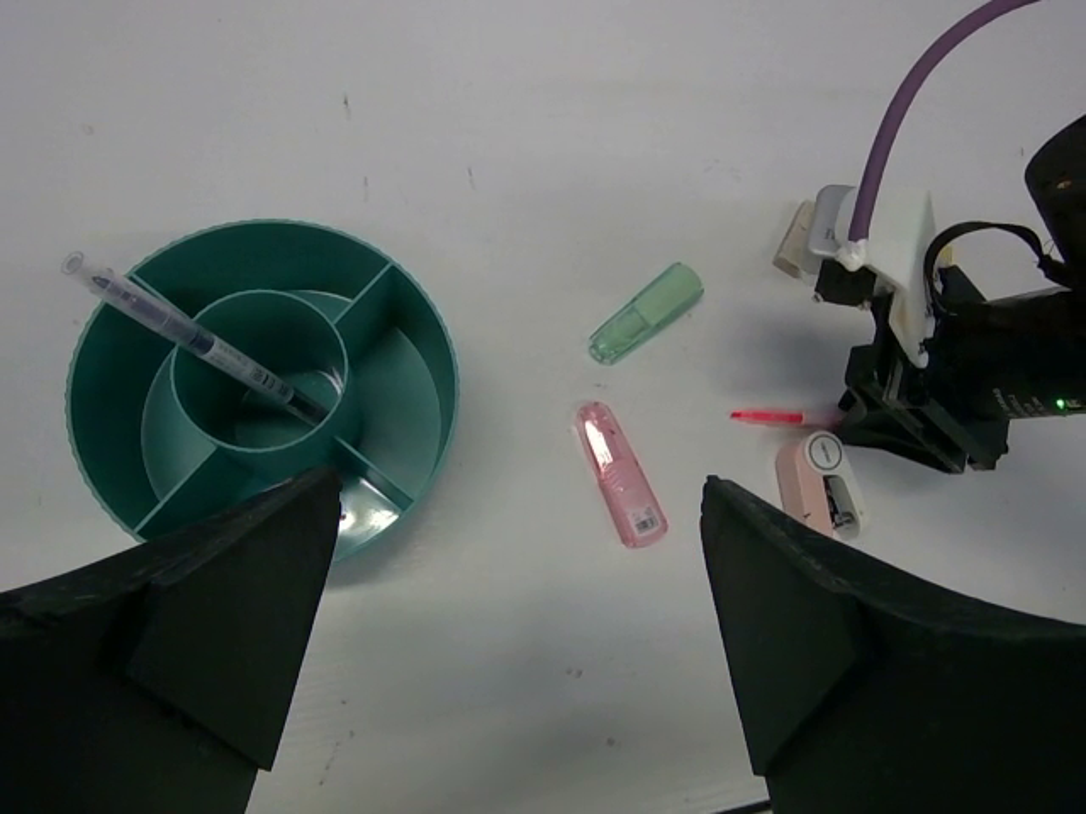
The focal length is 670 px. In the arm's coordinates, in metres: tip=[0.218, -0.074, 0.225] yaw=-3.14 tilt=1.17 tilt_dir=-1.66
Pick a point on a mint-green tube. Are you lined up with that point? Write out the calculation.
Mint-green tube: pixel (647, 312)
Where the gripper would land if it went straight down: (443, 554)
Gap right in the image: about 0.113 m
Gap up in the image: about 0.146 m
Image right, in the arm's axes = (cos(yaw), sin(yaw)) = (cos(-3.14), sin(-3.14)) = (-1.000, -0.002)
Image up, in the arm's axes = (-sin(yaw), cos(yaw)) = (0.002, -1.000)
Move = gap right * image right + gap up * image up = 0.113 * (-1.000, -0.002) + 0.146 * (0.002, -1.000) = (-0.113, -0.146) m
New position = tip + move = (0.218, -0.074) + (-0.113, -0.146) = (0.105, -0.220) m
Length of the move = sqrt((-0.113)^2 + (-0.146)^2) = 0.185 m
Lined up (within 0.02 m)? 0.185 >= 0.02, so no
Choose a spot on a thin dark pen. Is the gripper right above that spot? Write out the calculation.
Thin dark pen: pixel (187, 340)
Where the gripper would land if it went straight down: (443, 554)
Gap right in the image: about -0.102 m
Gap up in the image: about 0.063 m
Image right, in the arm's axes = (cos(yaw), sin(yaw)) = (cos(-3.14), sin(-3.14)) = (-1.000, -0.002)
Image up, in the arm's axes = (-sin(yaw), cos(yaw)) = (0.002, -1.000)
Move = gap right * image right + gap up * image up = -0.102 * (-1.000, -0.002) + 0.063 * (0.002, -1.000) = (0.102, -0.063) m
New position = tip + move = (0.218, -0.074) + (0.102, -0.063) = (0.320, -0.137) m
Length of the move = sqrt(0.102^2 + (-0.063)^2) = 0.120 m
Lined up (within 0.02 m)? 0.120 >= 0.02, so no
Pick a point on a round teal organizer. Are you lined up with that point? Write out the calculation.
Round teal organizer: pixel (428, 333)
Where the gripper would land if it went straight down: (443, 554)
Gap right in the image: about -0.018 m
Gap up in the image: about 0.097 m
Image right, in the arm's axes = (cos(yaw), sin(yaw)) = (cos(-3.14), sin(-3.14)) = (-1.000, -0.002)
Image up, in the arm's axes = (-sin(yaw), cos(yaw)) = (0.002, -1.000)
Move = gap right * image right + gap up * image up = -0.018 * (-1.000, -0.002) + 0.097 * (0.002, -1.000) = (0.018, -0.097) m
New position = tip + move = (0.218, -0.074) + (0.018, -0.097) = (0.236, -0.171) m
Length of the move = sqrt(0.018^2 + (-0.097)^2) = 0.099 m
Lined up (within 0.02 m)? 0.099 >= 0.02, so no
